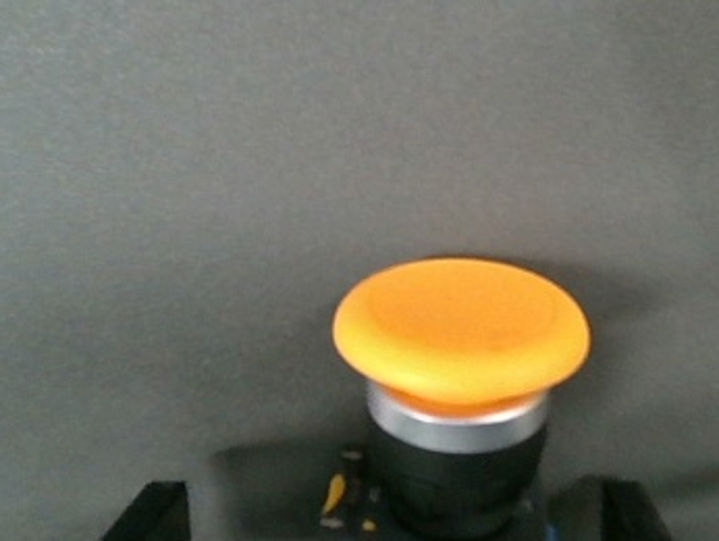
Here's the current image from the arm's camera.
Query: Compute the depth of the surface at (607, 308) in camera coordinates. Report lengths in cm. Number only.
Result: 14.1
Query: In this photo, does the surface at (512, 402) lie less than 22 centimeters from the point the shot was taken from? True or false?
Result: true
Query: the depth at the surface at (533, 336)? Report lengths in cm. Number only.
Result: 11.8
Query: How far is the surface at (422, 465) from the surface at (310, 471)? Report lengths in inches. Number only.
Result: 1.7
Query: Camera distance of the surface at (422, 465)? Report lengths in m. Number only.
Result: 0.124
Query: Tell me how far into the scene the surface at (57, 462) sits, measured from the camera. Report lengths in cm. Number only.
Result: 16.7
